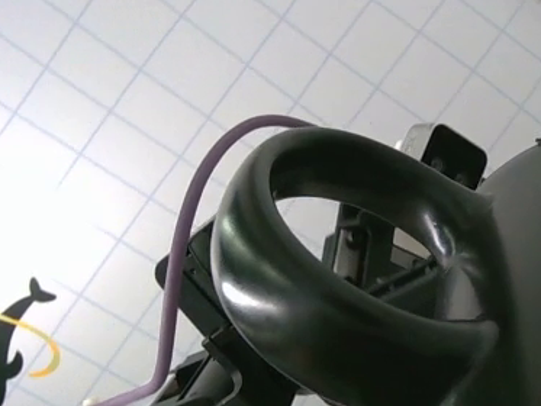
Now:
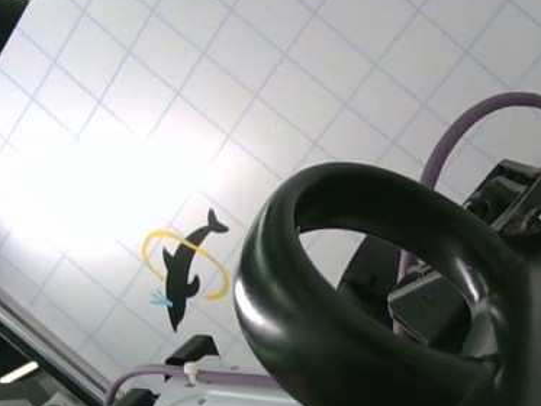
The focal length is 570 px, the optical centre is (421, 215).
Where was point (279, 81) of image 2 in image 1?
[105, 138]
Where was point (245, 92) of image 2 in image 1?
[67, 150]
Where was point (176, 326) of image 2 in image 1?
out of view
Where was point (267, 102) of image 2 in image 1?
[93, 160]
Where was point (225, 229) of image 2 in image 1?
[52, 297]
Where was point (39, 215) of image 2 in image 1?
out of view
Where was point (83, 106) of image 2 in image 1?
out of view
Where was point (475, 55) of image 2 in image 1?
[304, 105]
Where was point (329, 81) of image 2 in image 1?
[161, 136]
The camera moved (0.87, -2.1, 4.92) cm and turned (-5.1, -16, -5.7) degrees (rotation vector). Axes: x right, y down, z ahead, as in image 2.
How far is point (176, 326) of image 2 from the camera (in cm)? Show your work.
Same point in image 1: out of view, so can't triangulate
Estimated depth ≈ 82.5 cm
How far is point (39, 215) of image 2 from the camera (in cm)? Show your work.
Same point in image 1: out of view, so can't triangulate
Estimated depth ≈ 82.4 cm
